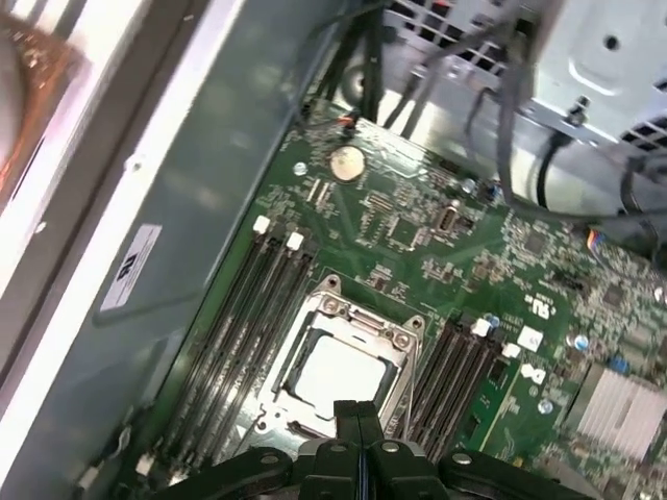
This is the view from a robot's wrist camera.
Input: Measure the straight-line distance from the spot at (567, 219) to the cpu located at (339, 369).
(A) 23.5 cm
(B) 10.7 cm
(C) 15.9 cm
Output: C
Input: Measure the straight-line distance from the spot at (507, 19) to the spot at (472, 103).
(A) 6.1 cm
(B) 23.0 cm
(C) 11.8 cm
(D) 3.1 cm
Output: A
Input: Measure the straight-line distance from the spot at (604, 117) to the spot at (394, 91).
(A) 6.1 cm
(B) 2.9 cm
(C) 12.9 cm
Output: C
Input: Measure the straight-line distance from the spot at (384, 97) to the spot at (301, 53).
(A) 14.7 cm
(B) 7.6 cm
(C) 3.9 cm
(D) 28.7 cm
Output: B
